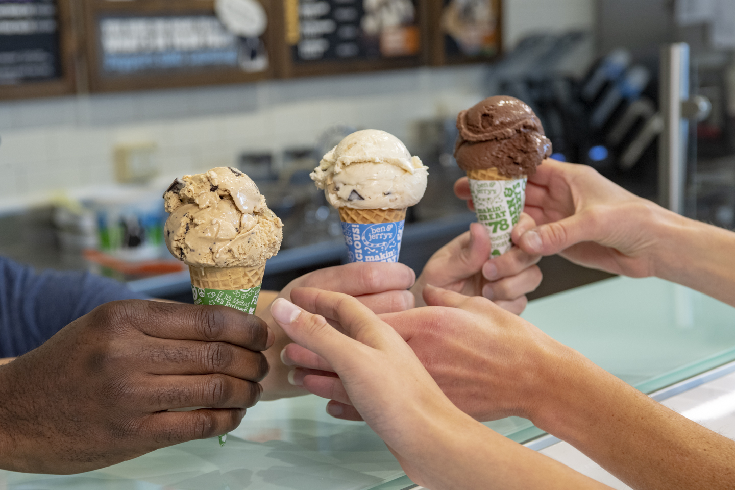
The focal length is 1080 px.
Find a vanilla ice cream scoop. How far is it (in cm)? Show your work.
Position in the image: (371, 173)
Edge pixels: (314, 169), (425, 176)
Size in pixels = √((425 − 314)² + (176 − 169)²) = 111 px
Physical size ≈ 7.2 cm
Depth = focal length × physical size ÷ size in pixels = 1080 × 7.2 ÷ 111 = 70.1 cm
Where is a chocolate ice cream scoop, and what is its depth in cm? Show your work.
Position in the image: (500, 137)
Edge pixels: (457, 128), (550, 145)
Size in pixels = √((550 − 457)² + (145 − 128)²) = 95 px
Physical size ≈ 6.7 cm
Depth = focal length × physical size ÷ size in pixels = 1080 × 6.7 ÷ 95 = 76.2 cm
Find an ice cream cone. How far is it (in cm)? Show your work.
Position in the image: (497, 204)
Edge pixels: (491, 167), (505, 252)
Size in pixels = √((505 − 491)² + (252 − 167)²) = 86 px
Physical size ≈ 6.3 cm
Depth = focal length × physical size ÷ size in pixels = 1080 × 6.3 ÷ 86 = 79.1 cm
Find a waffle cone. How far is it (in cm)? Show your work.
Position in the image: (226, 277)
Edge pixels: (191, 277), (262, 277)
Size in pixels = 262 − 191 = 71 px
Physical size ≈ 4.3 cm
Depth = focal length × physical size ÷ size in pixels = 1080 × 4.3 ÷ 71 = 65.4 cm
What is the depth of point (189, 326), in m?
0.606
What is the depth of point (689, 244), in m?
0.828
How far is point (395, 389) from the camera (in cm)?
58.6
